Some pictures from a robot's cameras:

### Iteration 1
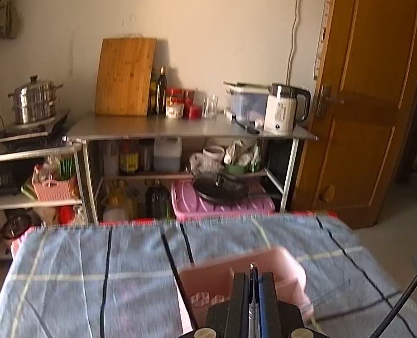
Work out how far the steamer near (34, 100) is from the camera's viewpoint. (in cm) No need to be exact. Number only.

114

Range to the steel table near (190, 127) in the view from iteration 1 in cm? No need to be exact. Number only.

134


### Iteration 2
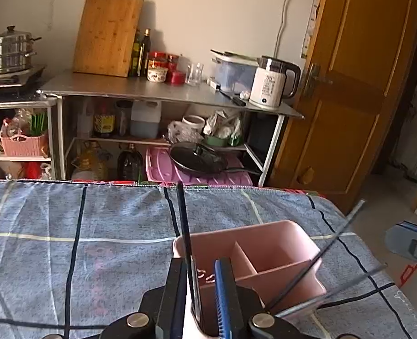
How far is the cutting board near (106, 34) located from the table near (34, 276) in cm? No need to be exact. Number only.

132


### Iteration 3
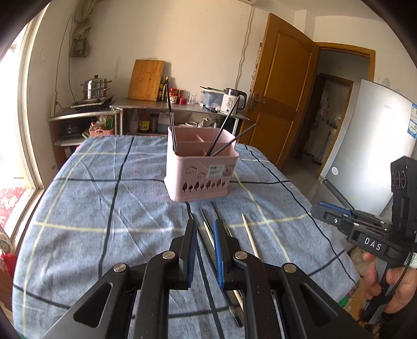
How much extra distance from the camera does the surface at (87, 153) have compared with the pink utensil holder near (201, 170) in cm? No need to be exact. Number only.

10


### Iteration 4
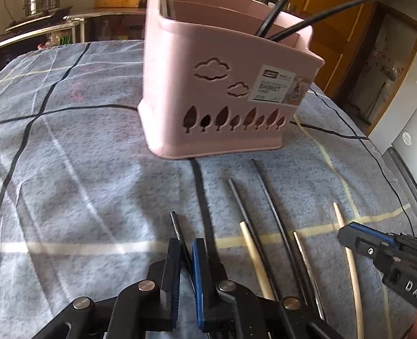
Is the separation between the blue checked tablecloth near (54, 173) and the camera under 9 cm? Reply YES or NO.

NO

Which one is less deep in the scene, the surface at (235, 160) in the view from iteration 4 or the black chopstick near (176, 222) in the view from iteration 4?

black chopstick near (176, 222) in the view from iteration 4


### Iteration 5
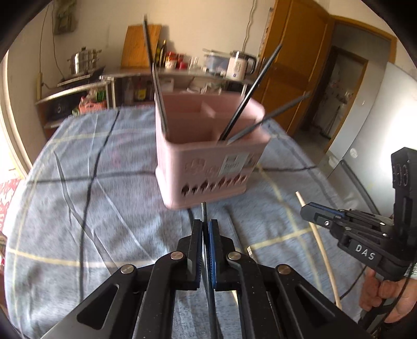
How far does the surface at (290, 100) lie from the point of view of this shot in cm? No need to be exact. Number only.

135

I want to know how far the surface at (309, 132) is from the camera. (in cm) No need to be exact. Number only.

274

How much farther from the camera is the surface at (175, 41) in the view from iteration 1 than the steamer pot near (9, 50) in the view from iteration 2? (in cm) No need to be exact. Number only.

53

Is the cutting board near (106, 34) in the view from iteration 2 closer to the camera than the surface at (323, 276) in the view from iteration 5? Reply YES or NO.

NO

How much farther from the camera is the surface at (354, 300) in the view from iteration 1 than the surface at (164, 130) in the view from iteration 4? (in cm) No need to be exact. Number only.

25

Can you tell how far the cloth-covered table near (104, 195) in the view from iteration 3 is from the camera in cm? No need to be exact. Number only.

31

